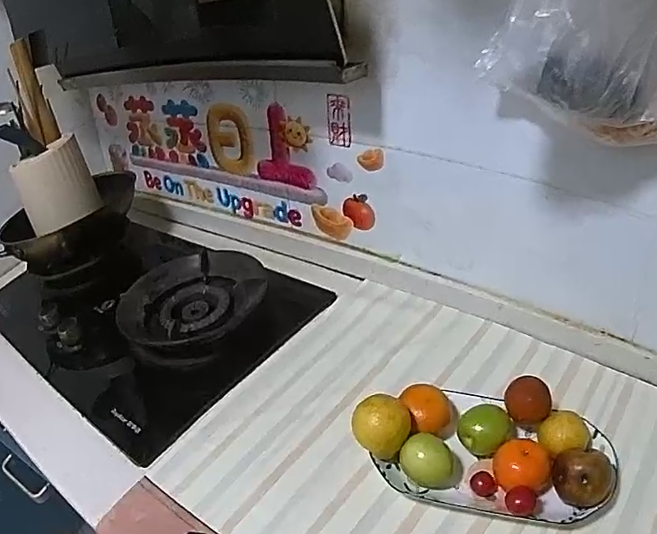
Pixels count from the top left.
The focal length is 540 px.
**Pixel column 614, row 21 to pixel column 375, row 273, how far, in centimetres?**
55.8 cm

**how far away is pixel column 489, row 520 from the camera in this shot
Answer in centimetres.**
48.5 cm

**For my depth test, please say which of pixel column 200, row 177 and pixel column 614, row 21 is the farther object.**
Pixel column 200, row 177

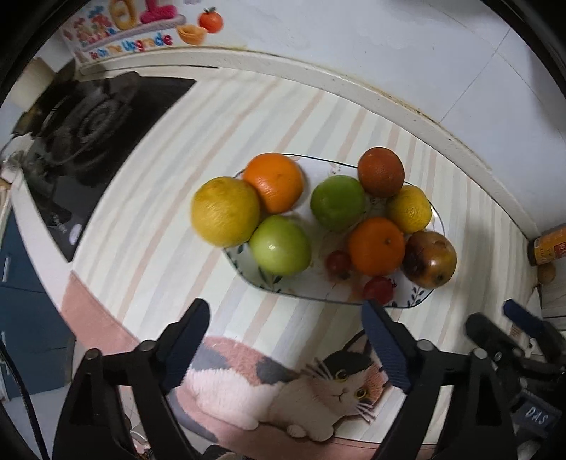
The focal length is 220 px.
**Pixel column 222, row 105 to pixel column 215, row 67, how far, in centimetres?**
14.8 cm

**how far away is pixel column 328, row 181 from the camera in this shot
Answer in centimetres.**
20.9 cm

**For my depth test, please say which of pixel column 348, row 341 and pixel column 454, row 141 is the farther object.**
Pixel column 454, row 141

